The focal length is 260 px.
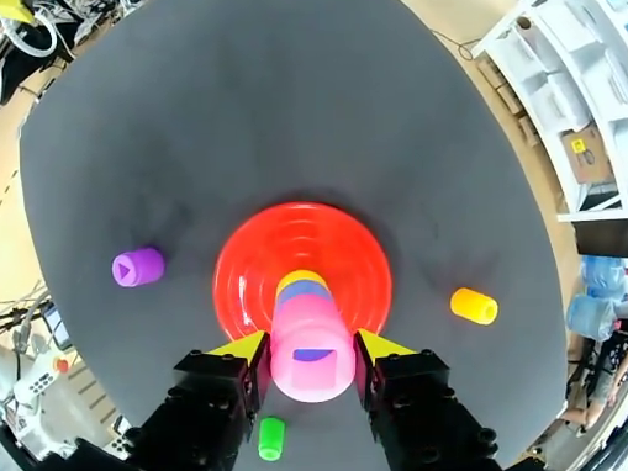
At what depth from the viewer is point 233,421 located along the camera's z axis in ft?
0.21

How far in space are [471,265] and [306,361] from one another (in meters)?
0.25

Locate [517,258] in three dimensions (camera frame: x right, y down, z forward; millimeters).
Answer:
(274, 30, 273)

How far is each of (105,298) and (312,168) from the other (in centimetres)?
29.1

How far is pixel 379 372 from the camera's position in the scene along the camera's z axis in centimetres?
8.2

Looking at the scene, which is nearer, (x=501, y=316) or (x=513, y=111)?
(x=501, y=316)

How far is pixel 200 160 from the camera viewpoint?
0.801 ft

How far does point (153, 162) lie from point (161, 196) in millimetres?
42

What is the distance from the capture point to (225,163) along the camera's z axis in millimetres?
246

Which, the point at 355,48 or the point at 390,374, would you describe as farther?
the point at 355,48

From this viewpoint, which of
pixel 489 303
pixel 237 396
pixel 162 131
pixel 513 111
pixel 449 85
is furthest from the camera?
pixel 513 111

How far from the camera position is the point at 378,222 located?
0.26m

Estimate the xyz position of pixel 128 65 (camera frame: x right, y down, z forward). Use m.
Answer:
(-0.257, -0.235, 0.233)

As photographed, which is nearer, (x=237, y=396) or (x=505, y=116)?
(x=237, y=396)

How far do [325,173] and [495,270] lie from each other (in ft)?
0.80

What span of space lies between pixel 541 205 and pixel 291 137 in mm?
1481

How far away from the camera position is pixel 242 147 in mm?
247

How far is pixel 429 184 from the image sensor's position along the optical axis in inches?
10.31

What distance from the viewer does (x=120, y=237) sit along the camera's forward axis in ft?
0.78

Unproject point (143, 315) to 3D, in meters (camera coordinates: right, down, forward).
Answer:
(-0.193, 0.089, 0.240)

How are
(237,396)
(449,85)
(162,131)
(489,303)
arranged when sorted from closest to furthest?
(237,396) < (489,303) < (162,131) < (449,85)

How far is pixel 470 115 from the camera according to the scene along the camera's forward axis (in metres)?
0.27

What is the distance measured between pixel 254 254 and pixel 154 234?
0.391 feet
